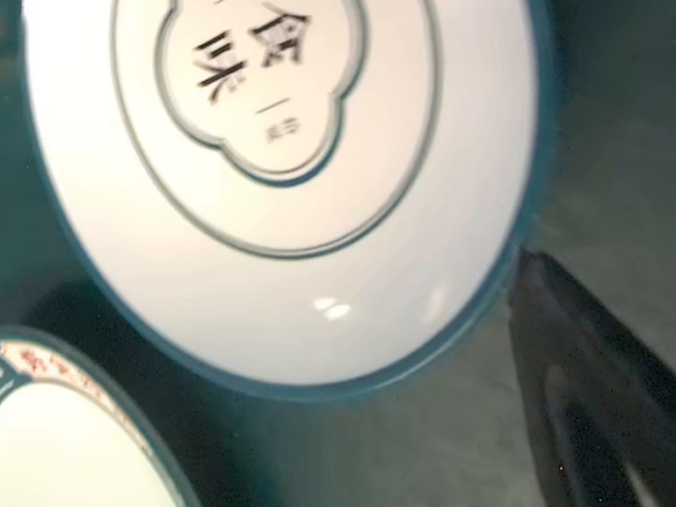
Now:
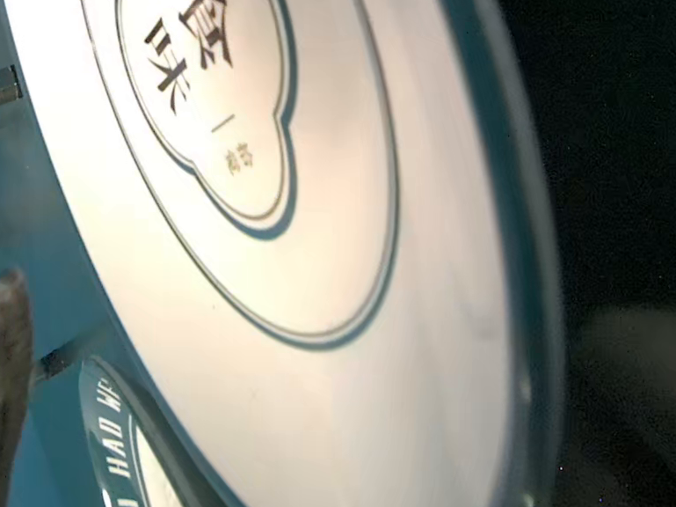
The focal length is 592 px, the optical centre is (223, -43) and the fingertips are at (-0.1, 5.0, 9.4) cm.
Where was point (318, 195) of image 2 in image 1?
[354, 149]
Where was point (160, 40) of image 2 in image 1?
[218, 47]
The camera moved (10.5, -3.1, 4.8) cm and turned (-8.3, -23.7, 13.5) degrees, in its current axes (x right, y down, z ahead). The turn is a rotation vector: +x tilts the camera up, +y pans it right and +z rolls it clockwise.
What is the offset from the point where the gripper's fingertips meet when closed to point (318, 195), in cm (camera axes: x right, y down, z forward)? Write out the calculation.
Same point in image 1: (354, 149)
Lens distortion: small
Corrected for the turn = (354, 149) rotated by (8.3, 23.7, -13.5) degrees = (686, 14)
Shift in x = 686 − 318 = 368 px
Pixels from centre = 686 − 223 = 463 px
Depth = (focal length × move right − pixels from centre × move ahead) / shift = (592 × 10.5 − 463 × 4.8) / 368 = (6216 − 2222.4) / 368 = 3993.6 / 368 = 10.9 cm
Right of the camera ≈ 1.7 cm
Down from the camera ≈ 4.1 cm
From the fingertips = (right, down, depth) − fingertips = (1.7, 4.1, 10.9) − (-0.1, 5.0, 9.4) = (1.8, -0.9, 1.5) cm
Between the fingers? no
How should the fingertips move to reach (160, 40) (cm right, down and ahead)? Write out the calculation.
Same point in image 1: (218, 47)
Lens distortion: small
Corrected for the turn = (218, 47) rotated by (8.3, 23.7, -13.5) degrees = (487, -68)
Shift in x = 487 − 160 = 327 px
Pixels from centre = 487 − 223 = 264 px
Depth = (focal length × move right − pixels from centre × move ahead) / shift = (592 × 10.5 − 264 × 4.8) / 327 = (6216 − 1267.2) / 327 = 4948.8 / 327 = 15.1 cm
Right of the camera = (x − centre x) × depth / focal length = (160 − 223) × 15.1 / 592 = -1.6 cm
Down from the camera = (y − centre y) × depth / focal length = (40 − (-43)) × 15.1 / 592 = 2.1 cm
From the fingertips = (right, down, depth) − fingertips = (-1.6, 2.1, 15.1) − (-0.1, 5.0, 9.4) = (-1.5, -2.9, 5.7) cm
Between the fingers? no
